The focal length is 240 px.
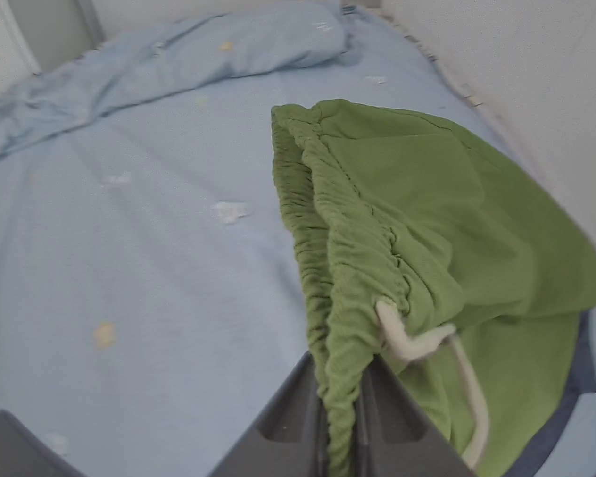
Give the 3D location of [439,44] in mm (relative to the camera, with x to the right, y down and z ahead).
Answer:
(387, -552, 494)

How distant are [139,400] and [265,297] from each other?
0.193 meters

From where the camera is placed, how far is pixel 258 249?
0.296 meters

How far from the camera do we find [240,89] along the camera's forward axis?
444 mm

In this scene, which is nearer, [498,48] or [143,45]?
[498,48]

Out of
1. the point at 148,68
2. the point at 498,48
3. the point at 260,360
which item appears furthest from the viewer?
the point at 148,68

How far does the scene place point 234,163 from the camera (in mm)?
354

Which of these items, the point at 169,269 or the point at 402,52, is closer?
the point at 169,269

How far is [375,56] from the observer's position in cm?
49.2

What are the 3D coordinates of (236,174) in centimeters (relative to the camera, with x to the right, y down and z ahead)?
(-9.0, -9.1, 34.5)

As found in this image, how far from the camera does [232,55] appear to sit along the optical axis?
1.415 ft

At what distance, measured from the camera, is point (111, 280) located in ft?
0.942

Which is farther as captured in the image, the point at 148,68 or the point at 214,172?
the point at 148,68

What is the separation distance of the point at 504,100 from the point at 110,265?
76.9cm

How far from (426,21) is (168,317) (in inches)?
37.40

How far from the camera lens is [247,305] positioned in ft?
0.881

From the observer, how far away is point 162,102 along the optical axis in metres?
0.444

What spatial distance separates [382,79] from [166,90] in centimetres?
46.9

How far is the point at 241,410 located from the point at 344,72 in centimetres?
60.8

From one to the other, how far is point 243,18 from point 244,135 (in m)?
0.384

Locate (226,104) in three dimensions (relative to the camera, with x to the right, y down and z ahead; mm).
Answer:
(-143, -249, 422)

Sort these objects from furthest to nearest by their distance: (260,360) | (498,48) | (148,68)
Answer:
(148,68)
(498,48)
(260,360)

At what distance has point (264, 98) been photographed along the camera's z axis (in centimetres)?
42.5
